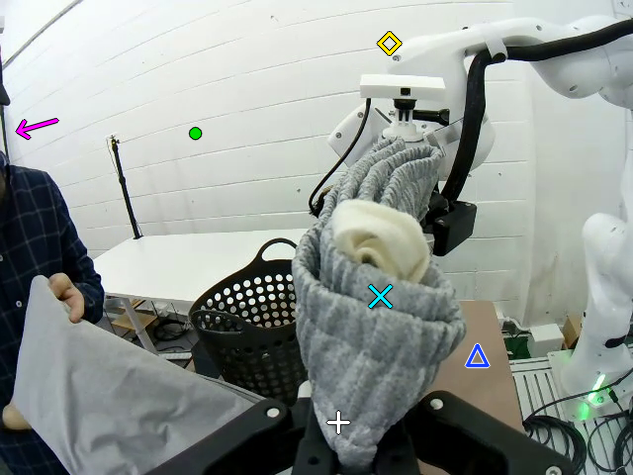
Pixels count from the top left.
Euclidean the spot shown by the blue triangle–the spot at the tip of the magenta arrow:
3.49 metres
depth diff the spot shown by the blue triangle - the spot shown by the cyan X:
0.57 metres
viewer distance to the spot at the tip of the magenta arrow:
2.21 metres
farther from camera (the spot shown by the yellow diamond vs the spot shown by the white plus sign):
the spot shown by the yellow diamond
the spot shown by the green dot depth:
1.87 metres
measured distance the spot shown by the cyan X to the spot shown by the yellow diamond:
1.72 metres
